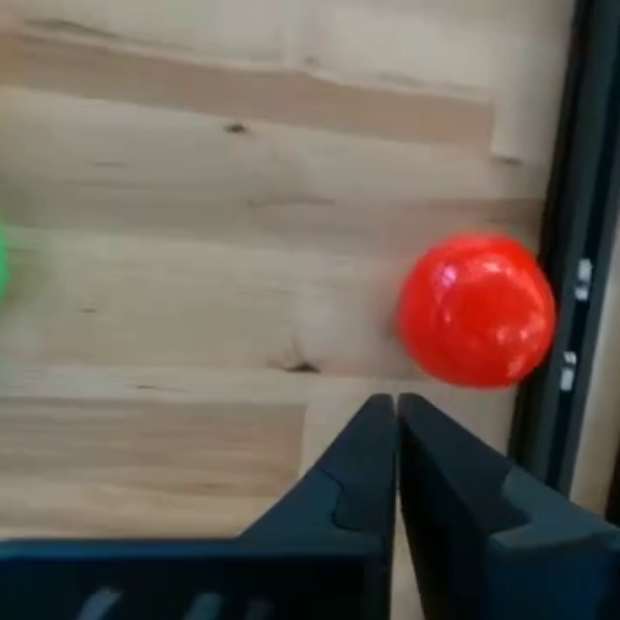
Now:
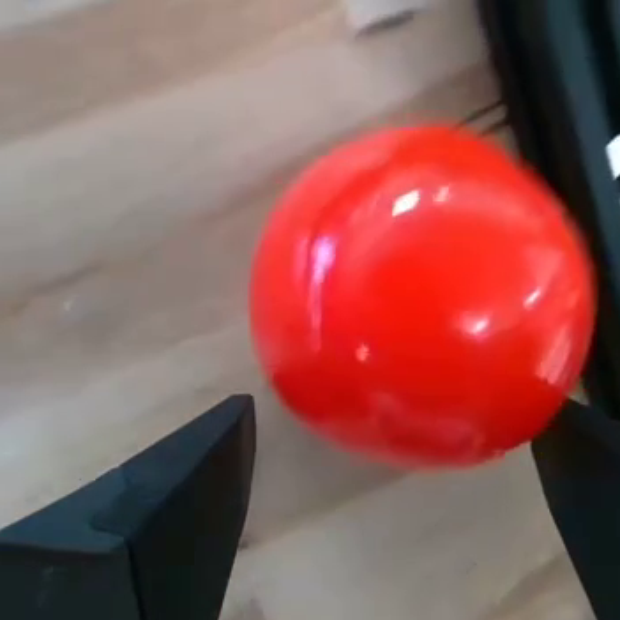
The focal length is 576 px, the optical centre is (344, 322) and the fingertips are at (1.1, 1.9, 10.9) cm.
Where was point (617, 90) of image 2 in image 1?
[594, 243]
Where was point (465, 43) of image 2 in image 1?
[538, 188]
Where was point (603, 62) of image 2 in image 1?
[593, 228]
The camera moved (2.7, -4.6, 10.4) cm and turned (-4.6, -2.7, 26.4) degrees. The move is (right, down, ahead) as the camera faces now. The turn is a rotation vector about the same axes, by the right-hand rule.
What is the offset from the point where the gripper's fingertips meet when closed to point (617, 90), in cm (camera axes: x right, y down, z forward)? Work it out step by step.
Match in image 1: (594, 243)
Lens distortion: small
With the camera's turn undone = (594, 243) rotated by (4.6, 2.7, -26.4) degrees = (557, 80)
Parallax in x = 557 - 617 = -60 px
Pixels from centre = 557 - 344 = 213 px
Depth = (focal length * move right - pixels from centre * move ahead) / parallax = (576 * 2.7 - 213 * 10.4) / (-60) = (1555.2 - 2215.2) / (-60) = -660 / (-60) = 11.0 cm
Right of the camera = (x - centre x) * depth / focal length = (617 - 344) * 11.0 / 576 = 5.2 cm
Down from the camera = (y - centre y) * depth / focal length = (90 - 322) * 11.0 / 576 = -4.4 cm
From the fingertips = (right, down, depth) - fingertips = (5.2, -4.4, 11.0) - (1.1, 1.9, 10.9) = (4.1, -6.3, 0.1) cm
Between the fingers? no
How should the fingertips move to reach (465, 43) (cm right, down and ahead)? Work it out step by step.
Match in image 1: (538, 188)
Lens distortion: small
With the camera's turn undone = (538, 188) rotated by (4.6, 2.7, -26.4) degrees = (479, 55)
Parallax in x = 479 - 465 = 14 px
Pixels from centre = 479 - 344 = 135 px
Depth = (focal length * move right - pixels from centre * move ahead) / parallax = (576 * 2.7 - 135 * 10.4) / 14 = (1555.2 - 1404) / 14 = 151.2 / 14 = 10.8 cm
Right of the camera = (x - centre x) * depth / focal length = (465 - 344) * 10.8 / 576 = 2.3 cm
Down from the camera = (y - centre y) * depth / focal length = (43 - 322) * 10.8 / 576 = -5.2 cm
From the fingertips = (right, down, depth) - fingertips = (2.3, -5.2, 10.8) - (1.1, 1.9, 10.9) = (1.2, -7.1, -0.1) cm
Between the fingers? no
